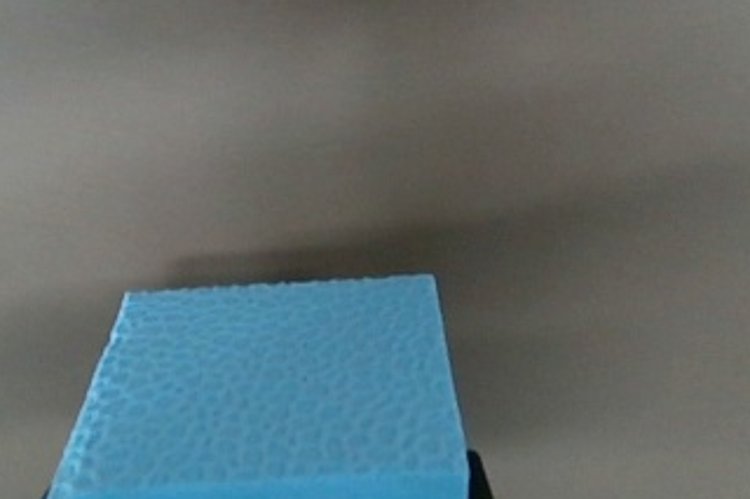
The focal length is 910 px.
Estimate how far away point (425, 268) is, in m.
0.205
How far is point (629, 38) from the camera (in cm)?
18.6
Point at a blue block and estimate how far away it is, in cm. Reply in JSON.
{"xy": [261, 488], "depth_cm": 12.1}
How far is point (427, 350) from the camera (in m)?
0.150
